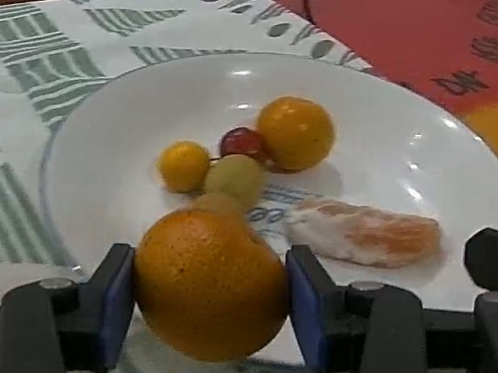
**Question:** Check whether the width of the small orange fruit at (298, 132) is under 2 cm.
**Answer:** nope

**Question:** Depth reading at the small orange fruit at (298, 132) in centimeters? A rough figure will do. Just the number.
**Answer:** 28

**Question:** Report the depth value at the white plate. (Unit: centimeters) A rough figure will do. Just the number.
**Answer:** 30

